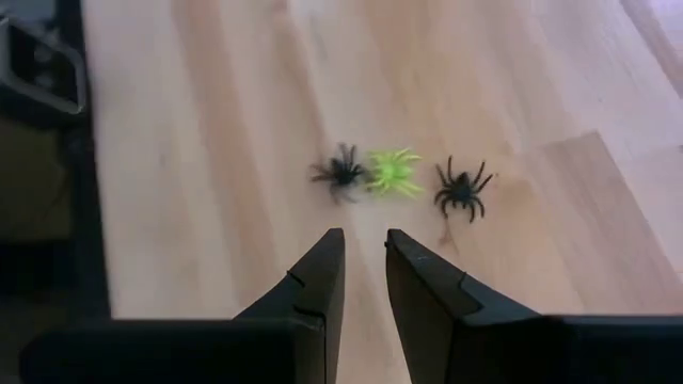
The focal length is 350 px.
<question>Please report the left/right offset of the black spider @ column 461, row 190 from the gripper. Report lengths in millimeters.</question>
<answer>right: 51 mm</answer>
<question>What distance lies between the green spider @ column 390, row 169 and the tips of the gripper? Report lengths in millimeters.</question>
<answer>roughly 82 mm</answer>
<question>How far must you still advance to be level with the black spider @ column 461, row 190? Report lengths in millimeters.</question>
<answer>roughly 70 mm</answer>
